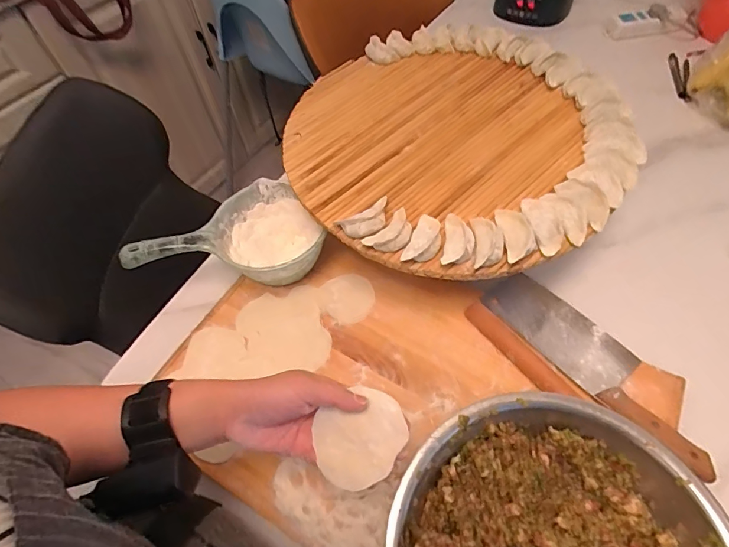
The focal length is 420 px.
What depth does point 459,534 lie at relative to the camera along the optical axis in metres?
0.395

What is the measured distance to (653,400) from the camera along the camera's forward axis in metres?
0.493

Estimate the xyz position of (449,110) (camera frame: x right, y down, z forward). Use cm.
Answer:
(12.3, -23.8, 61.1)

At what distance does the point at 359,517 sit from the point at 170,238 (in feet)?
1.350

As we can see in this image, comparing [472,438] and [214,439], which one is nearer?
[214,439]

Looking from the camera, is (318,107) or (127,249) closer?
(127,249)

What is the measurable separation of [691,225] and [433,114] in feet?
1.370

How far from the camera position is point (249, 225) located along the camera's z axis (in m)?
0.628

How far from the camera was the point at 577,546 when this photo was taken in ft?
1.266

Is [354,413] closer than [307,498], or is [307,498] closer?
[354,413]

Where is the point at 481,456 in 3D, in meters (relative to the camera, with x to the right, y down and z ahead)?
(0.118, 0.186, 0.426)

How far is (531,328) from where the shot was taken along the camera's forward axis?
546 mm

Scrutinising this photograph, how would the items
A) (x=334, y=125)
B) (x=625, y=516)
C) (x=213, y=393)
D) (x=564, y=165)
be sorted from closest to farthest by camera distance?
(x=213, y=393) < (x=625, y=516) < (x=564, y=165) < (x=334, y=125)

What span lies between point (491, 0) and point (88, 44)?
1072 millimetres

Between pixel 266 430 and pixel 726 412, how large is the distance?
21.13 inches

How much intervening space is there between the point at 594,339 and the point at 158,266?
654 mm

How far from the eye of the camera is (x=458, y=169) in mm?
546

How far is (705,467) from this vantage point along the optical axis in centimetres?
43.2

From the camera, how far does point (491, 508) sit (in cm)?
40.4

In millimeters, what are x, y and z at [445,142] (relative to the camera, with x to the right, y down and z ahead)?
(110, -180, 575)

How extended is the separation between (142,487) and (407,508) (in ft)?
0.744

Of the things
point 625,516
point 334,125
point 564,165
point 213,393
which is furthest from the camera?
point 334,125

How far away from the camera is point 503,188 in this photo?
20.75 inches
